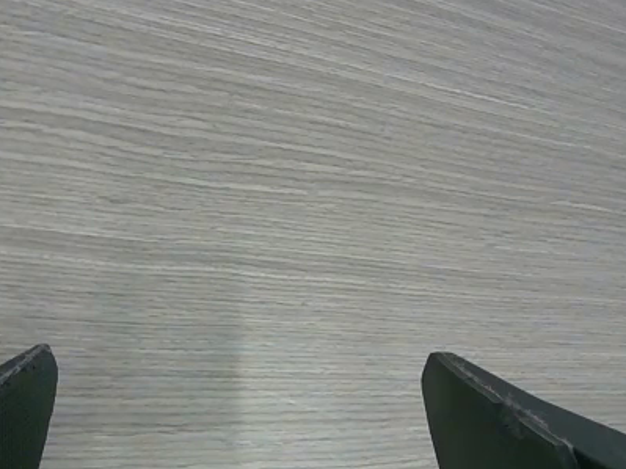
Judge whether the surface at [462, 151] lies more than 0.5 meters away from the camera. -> No.
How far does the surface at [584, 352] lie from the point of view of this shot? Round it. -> Approx. 0.34 meters.
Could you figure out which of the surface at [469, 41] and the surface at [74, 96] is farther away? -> The surface at [469, 41].
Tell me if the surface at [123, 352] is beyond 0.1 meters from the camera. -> Yes.
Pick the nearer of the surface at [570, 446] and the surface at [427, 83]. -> The surface at [570, 446].
